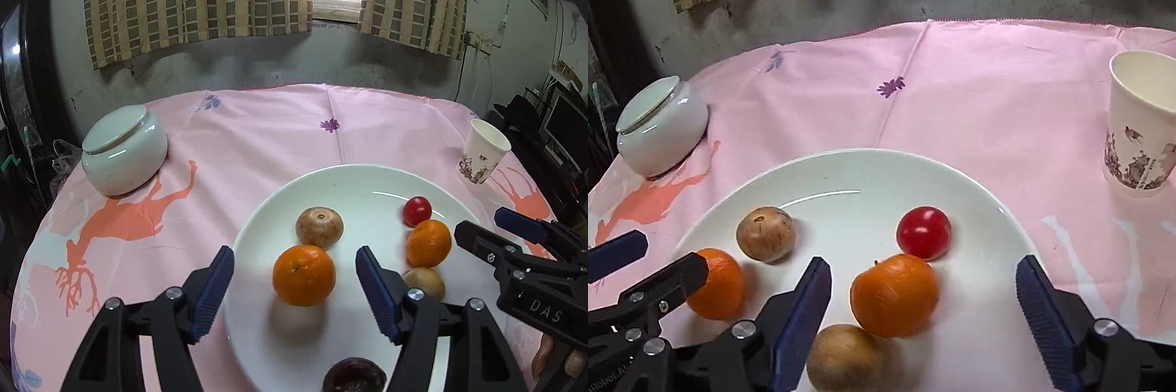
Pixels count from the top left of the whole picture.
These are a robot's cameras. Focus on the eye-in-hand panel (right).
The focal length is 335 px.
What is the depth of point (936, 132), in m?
0.27
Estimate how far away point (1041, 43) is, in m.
0.35
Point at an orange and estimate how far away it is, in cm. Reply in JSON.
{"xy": [718, 284], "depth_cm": 16.1}
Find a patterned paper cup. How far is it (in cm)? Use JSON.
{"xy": [1153, 131], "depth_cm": 15.7}
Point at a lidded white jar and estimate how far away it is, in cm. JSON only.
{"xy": [660, 125], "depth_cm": 29.1}
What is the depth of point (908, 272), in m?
0.15
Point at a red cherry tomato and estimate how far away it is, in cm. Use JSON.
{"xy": [924, 231], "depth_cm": 18.3}
